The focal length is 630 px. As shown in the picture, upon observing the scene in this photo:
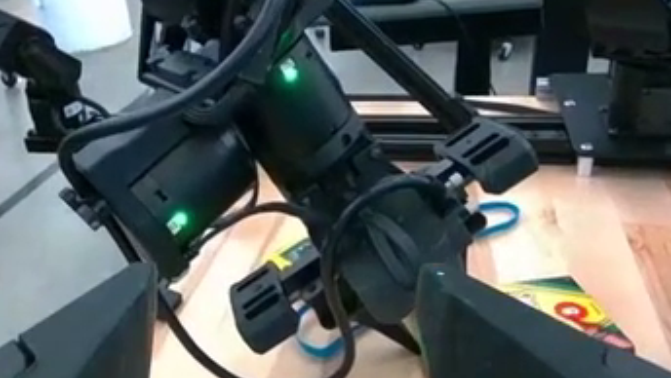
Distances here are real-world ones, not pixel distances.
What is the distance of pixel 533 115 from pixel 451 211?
378mm

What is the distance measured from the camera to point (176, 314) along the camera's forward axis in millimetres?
430

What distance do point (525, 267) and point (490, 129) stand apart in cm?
15.2

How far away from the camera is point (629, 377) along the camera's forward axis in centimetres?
7.2

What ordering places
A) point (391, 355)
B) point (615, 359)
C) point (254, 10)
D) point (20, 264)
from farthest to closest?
point (20, 264)
point (391, 355)
point (254, 10)
point (615, 359)

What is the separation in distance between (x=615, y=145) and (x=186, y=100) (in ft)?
1.488

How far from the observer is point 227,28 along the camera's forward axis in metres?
0.255

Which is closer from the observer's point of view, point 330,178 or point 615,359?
point 615,359

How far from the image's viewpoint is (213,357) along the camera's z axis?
15.55 inches

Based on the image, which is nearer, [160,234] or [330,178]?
[160,234]

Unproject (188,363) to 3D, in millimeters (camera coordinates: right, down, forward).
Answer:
(-93, 110, 389)

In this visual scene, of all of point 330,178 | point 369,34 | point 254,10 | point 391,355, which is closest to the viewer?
point 254,10

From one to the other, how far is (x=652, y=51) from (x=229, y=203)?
16.40 inches

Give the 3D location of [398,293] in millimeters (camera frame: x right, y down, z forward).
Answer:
(27, 46, 291)

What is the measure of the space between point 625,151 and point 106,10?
13.262ft

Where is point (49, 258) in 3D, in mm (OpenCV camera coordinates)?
(-957, 234, 2005)

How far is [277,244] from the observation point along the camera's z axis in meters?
0.509

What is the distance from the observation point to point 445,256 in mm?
298

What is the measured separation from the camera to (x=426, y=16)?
920 mm

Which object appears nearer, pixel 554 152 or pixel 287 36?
pixel 287 36

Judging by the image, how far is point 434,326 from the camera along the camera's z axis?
10.2cm

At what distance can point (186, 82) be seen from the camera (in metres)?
0.276

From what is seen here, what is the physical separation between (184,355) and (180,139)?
0.184 metres
